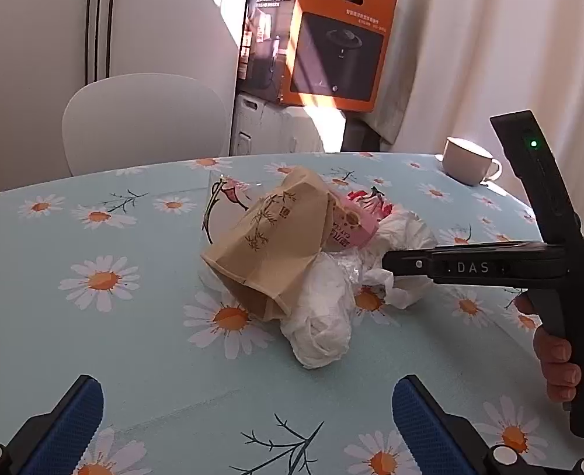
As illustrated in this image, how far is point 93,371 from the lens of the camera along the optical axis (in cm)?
16.7

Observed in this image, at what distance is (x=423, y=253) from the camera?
24.0cm

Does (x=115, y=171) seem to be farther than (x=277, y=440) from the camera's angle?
Yes

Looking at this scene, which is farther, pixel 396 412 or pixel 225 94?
pixel 225 94

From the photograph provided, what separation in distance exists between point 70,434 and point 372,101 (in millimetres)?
1391

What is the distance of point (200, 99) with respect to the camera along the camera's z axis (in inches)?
32.01

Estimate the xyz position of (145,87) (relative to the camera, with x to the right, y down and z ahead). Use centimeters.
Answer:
(-32.5, -35.7, 73.3)

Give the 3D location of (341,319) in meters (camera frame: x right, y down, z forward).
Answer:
(0.027, 0.044, 0.192)

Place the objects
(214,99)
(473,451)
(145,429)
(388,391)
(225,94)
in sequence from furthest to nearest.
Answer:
(225,94) → (214,99) → (388,391) → (145,429) → (473,451)

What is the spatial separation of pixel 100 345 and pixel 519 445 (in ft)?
0.909

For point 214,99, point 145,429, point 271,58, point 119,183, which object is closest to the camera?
point 145,429

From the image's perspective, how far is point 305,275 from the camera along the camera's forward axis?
20.4cm

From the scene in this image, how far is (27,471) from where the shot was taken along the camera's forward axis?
0.050m

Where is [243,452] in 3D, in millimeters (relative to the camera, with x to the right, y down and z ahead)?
(-21, 103, 150)

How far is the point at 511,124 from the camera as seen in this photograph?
180 mm

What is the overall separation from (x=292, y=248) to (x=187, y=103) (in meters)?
0.716

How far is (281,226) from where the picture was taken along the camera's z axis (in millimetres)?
209

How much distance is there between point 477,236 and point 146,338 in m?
0.412

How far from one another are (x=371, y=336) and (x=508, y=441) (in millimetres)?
125

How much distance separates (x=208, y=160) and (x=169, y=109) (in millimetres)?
402

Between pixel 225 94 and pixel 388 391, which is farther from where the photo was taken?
pixel 225 94

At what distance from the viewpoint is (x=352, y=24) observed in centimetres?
104.2

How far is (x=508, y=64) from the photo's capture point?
86.5 centimetres
